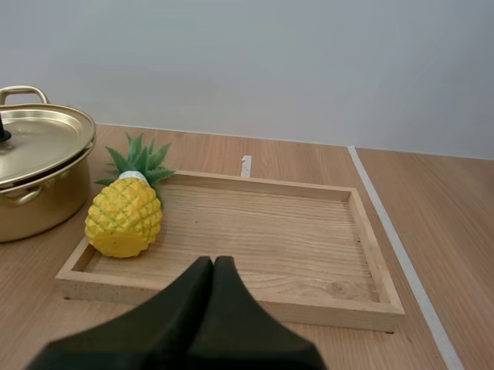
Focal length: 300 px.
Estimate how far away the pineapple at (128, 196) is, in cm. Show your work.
Physical span ≈ 4.8 cm
Edges: (104, 189), (161, 206)
Span in the image = √((161 − 104)² + (206 − 189)²) = 59 px
Distance = focal length × physical span / span in the image = 300 × 4.8 / 59 = 24.4 cm
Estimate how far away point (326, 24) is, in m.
0.383
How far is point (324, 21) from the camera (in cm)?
38.1
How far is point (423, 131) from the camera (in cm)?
46.4
